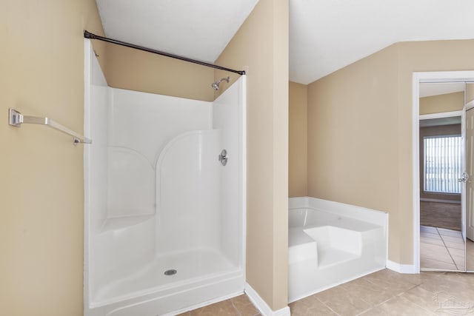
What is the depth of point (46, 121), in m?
0.61
